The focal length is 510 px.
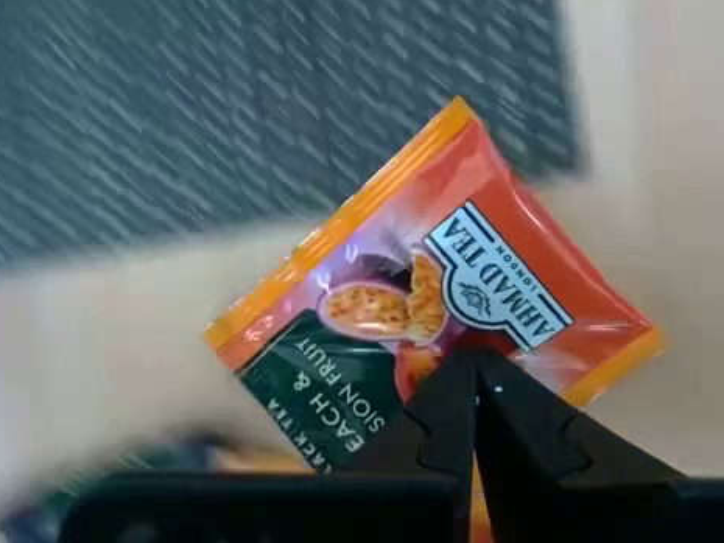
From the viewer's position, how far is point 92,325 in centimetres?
12.9

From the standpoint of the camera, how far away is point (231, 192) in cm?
11.7

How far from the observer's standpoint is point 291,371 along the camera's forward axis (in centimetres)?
11.1

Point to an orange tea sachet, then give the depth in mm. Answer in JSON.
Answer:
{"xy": [427, 299], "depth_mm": 103}

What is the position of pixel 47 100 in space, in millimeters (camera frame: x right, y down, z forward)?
(-74, -40, 126)

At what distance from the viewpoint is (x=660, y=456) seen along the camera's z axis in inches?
3.90

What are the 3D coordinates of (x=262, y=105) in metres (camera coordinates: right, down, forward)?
(-0.022, -0.037, 0.114)

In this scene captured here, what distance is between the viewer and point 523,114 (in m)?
0.10

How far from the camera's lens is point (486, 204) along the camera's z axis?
0.10 meters

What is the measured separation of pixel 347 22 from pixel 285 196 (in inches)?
1.54

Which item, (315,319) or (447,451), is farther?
(315,319)

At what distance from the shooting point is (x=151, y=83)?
0.392 ft

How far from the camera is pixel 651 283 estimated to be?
9.7 centimetres

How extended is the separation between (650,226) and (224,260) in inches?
3.63

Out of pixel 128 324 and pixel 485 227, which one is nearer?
pixel 485 227

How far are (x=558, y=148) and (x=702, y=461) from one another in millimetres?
72

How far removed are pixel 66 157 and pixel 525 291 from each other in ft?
0.36
